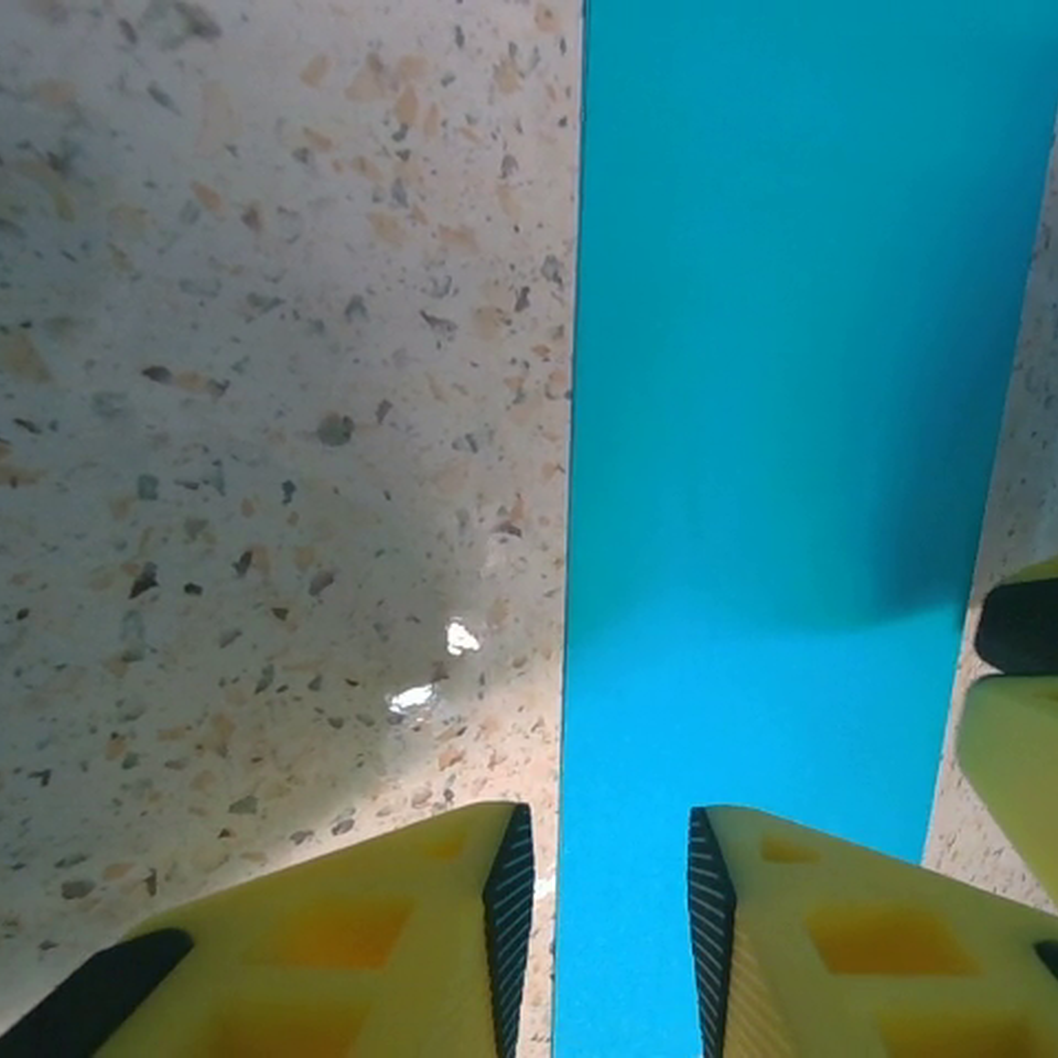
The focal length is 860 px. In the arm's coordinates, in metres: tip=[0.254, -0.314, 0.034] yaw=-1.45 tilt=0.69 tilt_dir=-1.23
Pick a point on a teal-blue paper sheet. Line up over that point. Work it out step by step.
Teal-blue paper sheet: at (812, 177)
Going straight down, the gripper lands at: (495, 745)
Error right in the picture: about 0.053 m
Error up in the picture: about 0.070 m
Picture right, in the arm's axes = (cos(yaw), sin(yaw)) = (cos(-1.45), sin(-1.45)) = (0.121, -0.993)
Picture up, in the arm's axes = (-sin(yaw), cos(yaw)) = (0.993, 0.121)
Move = error right * picture right + error up * picture up = 0.053 * (0.121, -0.993) + 0.070 * (0.993, 0.121) = (0.076, -0.044) m
Goal = tip + move = (0.254, -0.314) + (0.076, -0.044) = (0.330, -0.358) m
Length of the move = sqrt(0.076^2 + (-0.044)^2) = 0.088 m
Lined up already (within 0.02 m)? 0.088 >= 0.02, so no
